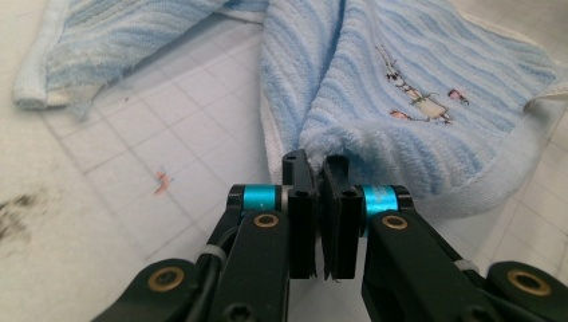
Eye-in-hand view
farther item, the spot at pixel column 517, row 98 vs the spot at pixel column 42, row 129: The spot at pixel column 517, row 98
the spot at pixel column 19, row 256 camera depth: 9.9 centimetres
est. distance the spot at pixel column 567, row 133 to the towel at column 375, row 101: 12.6 centimetres
